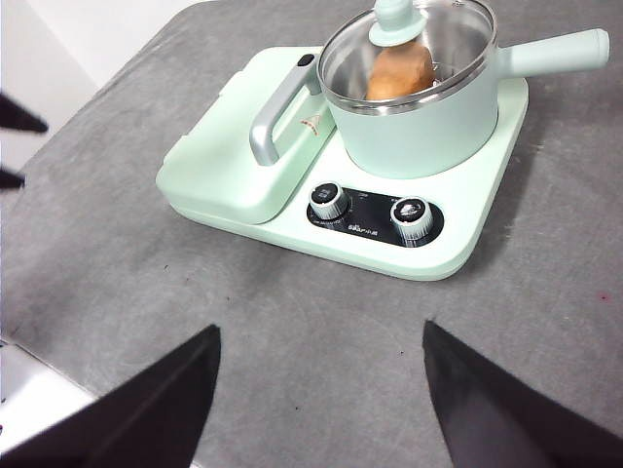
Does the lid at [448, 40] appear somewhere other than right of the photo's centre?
no
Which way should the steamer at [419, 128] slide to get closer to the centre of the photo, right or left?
left
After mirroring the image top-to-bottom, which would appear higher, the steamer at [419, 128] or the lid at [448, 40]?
the steamer
